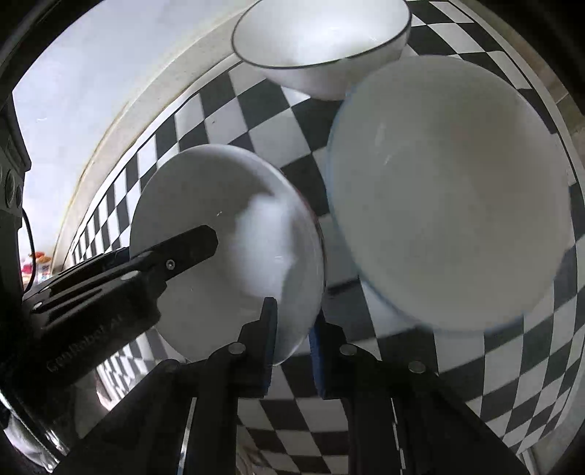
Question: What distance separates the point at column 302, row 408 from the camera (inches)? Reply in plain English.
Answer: Maybe 7.4 inches.

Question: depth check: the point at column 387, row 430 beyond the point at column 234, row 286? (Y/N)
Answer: N

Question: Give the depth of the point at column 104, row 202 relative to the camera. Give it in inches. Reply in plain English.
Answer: Roughly 11.3 inches from the viewpoint.

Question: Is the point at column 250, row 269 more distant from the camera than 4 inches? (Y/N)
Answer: Y

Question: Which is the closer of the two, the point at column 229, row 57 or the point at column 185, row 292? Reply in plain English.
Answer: The point at column 185, row 292.

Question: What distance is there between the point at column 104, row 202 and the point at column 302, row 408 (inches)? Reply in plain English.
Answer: Somewhere around 16.7 inches.

